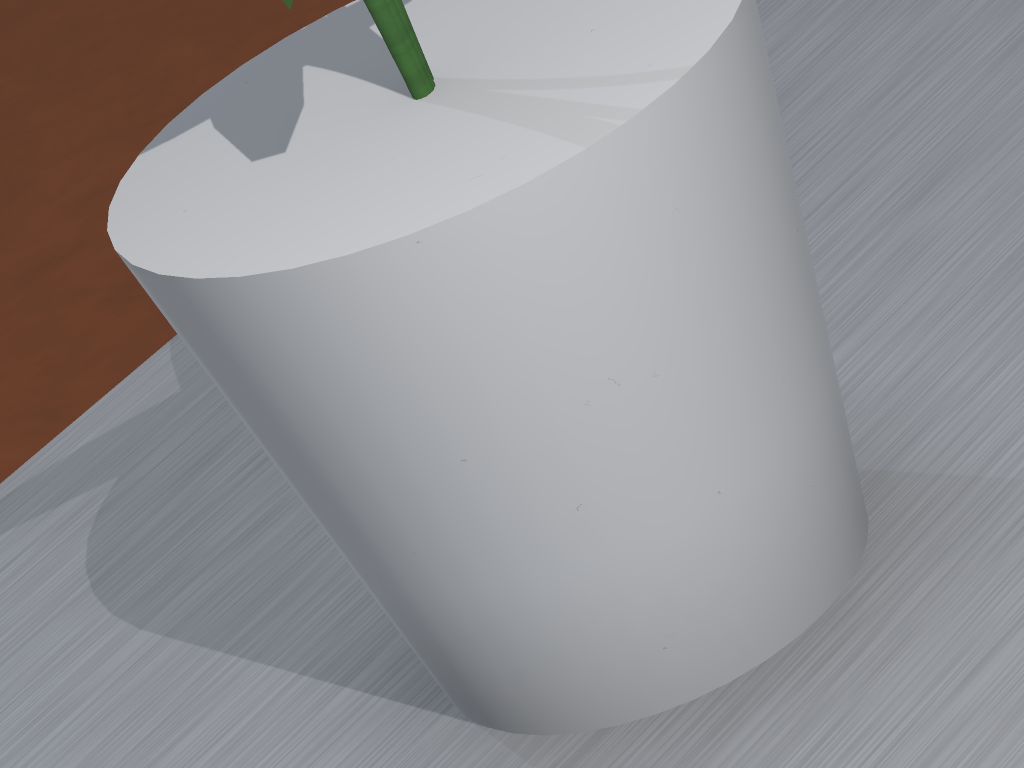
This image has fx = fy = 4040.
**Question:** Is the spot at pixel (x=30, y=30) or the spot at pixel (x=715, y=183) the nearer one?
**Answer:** That's the spot at pixel (x=715, y=183).

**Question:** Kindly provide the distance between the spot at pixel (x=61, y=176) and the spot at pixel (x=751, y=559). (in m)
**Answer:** I'd say 2.994m.

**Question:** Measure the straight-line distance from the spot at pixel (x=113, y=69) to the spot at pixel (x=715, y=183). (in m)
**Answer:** Best guess: 3.226m.

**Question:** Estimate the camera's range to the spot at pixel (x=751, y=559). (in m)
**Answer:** Roughly 0.776m from the viewpoint.

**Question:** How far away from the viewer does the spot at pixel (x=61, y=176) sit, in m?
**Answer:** 3.726m or so.

